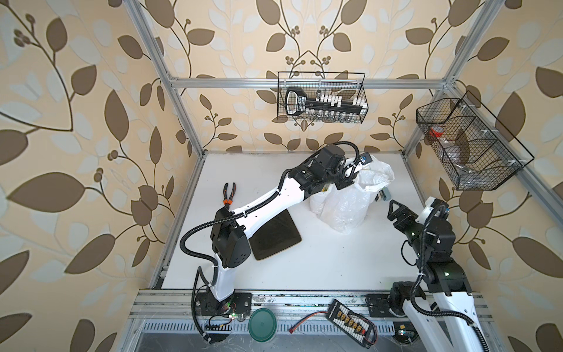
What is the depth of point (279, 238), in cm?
90.7
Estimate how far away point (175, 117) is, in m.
1.04
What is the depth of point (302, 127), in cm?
113.8
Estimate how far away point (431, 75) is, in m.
0.92
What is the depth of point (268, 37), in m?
0.82
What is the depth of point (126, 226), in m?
0.73
